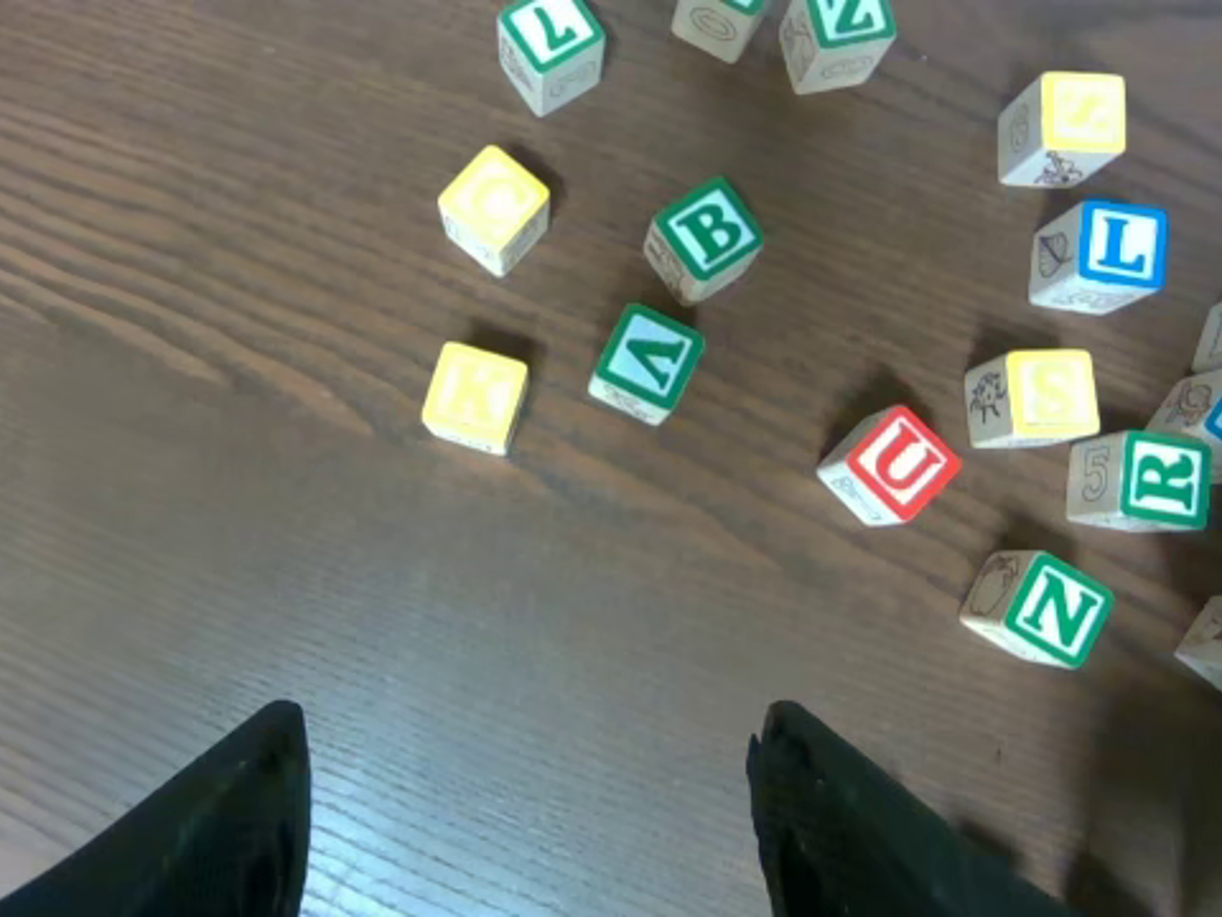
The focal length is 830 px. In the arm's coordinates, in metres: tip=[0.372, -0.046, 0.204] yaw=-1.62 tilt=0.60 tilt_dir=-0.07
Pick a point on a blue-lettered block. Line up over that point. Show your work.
Blue-lettered block: at (1098, 255)
Going straight down, the gripper lands at: (513, 636)
Gap right in the image ≈ 0.204 m
Gap up in the image ≈ 0.135 m
Image right, in the arm's axes = (cos(yaw), sin(yaw)) = (cos(-1.62), sin(-1.62)) = (-0.049, -0.999)
Image up, in the arm's axes = (-sin(yaw), cos(yaw)) = (0.999, -0.049)
Move = gap right × image right + gap up × image up = 0.204 × (-0.049, -0.999) + 0.135 × (0.999, -0.049) = (0.125, -0.210) m
Target = tip + move = (0.372, -0.046) + (0.125, -0.210) = (0.497, -0.256) m
Distance to move = √(0.125² + (-0.210)²) = 0.244 m
Already lined up (within 0.02 m)? 0.244 ≥ 0.02, so no
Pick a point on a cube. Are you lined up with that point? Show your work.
Cube: at (1037, 607)
Going straight down, the gripper lands at: (513, 636)
Gap right in the image ≈ 0.174 m
Gap up in the image ≈ 0.014 m
Image right, in the arm's axes = (cos(yaw), sin(yaw)) = (cos(-1.62), sin(-1.62)) = (-0.049, -0.999)
Image up, in the arm's axes = (-sin(yaw), cos(yaw)) = (0.999, -0.049)
Move = gap right × image right + gap up × image up = 0.174 × (-0.049, -0.999) + 0.014 × (0.999, -0.049) = (0.005, -0.175) m
Target = tip + move = (0.372, -0.046) + (0.005, -0.175) = (0.377, -0.221) m
Distance to move = √(0.005² + (-0.175)²) = 0.175 m
Lined up (within 0.02 m)? 0.175 ≥ 0.02, so no
